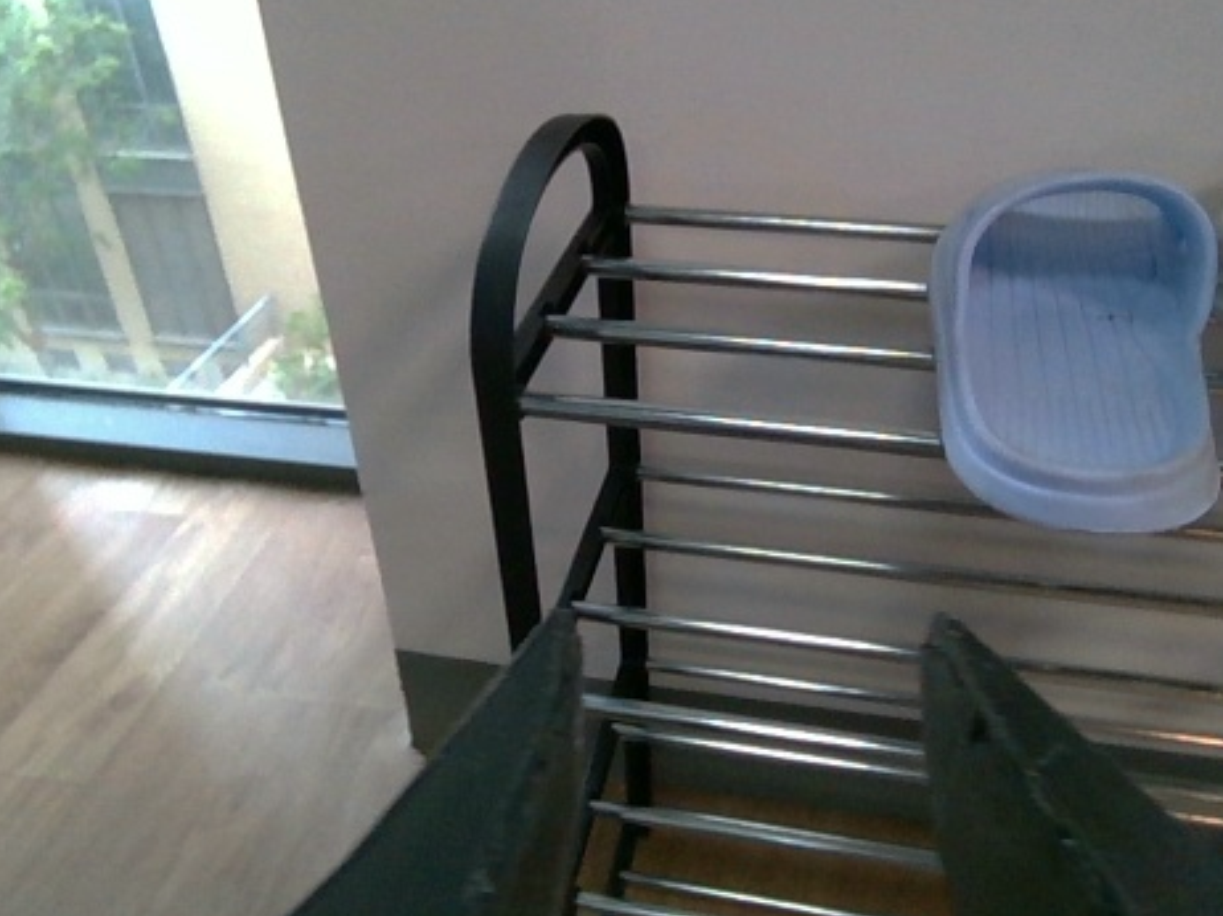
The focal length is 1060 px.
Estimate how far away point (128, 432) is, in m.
1.248
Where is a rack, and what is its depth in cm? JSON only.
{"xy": [753, 554], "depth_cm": 56.9}
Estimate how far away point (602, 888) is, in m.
0.762
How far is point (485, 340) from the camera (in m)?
0.373
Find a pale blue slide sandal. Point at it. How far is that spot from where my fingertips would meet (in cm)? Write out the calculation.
Where the fingertips would meet: at (750, 643), depth ≈ 10.0 cm
Pale blue slide sandal: at (1076, 276), depth ≈ 42.0 cm
Ahead = object depth − fingertip depth = 42.0 − 10.0 = 32.0 cm
Right of the fingertips ≈ 15.5 cm
Down from the fingertips ≈ -7.4 cm
Total distance = √(ahead² + right² + down²) = √(32.0² + 15.5² + (-7.4)²) = 36.3 cm
